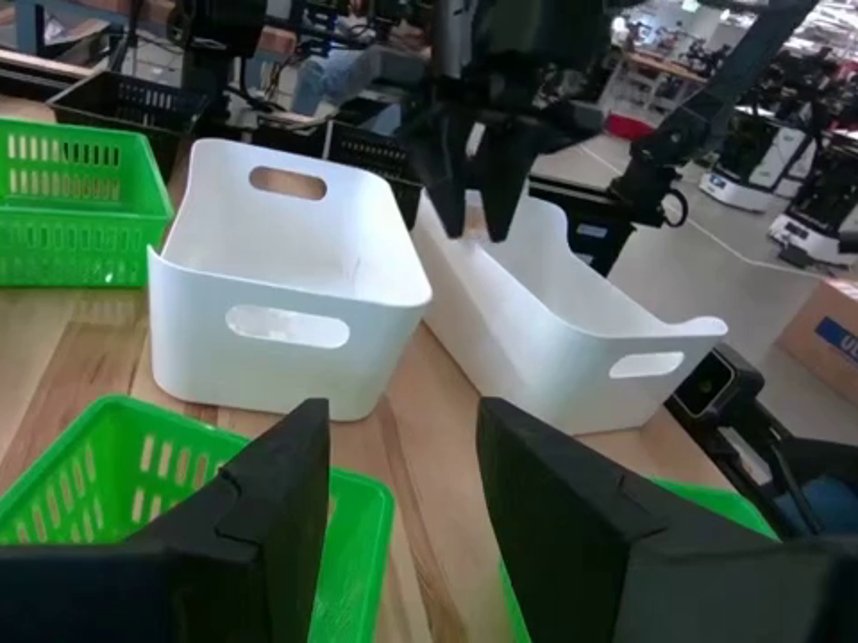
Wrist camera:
If this image were projected onto a see-through screen, is the green basket seen at (136, 454) on the right or left for viewers behind the screen? Answer: right
Suppose a camera move to centre the white basket seen at (252, 247) is too large. Which side of centre will the white basket seen at (252, 247) end up on, right or left? Answer: right
